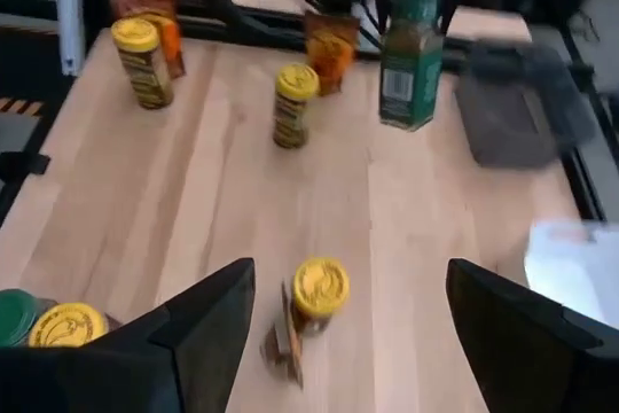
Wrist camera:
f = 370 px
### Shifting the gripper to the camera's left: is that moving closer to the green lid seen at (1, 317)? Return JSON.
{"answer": "yes"}

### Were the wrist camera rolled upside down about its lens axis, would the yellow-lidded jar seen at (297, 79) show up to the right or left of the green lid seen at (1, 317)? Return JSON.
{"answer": "left"}

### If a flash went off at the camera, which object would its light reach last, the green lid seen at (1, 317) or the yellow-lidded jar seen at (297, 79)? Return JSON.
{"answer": "the yellow-lidded jar"}

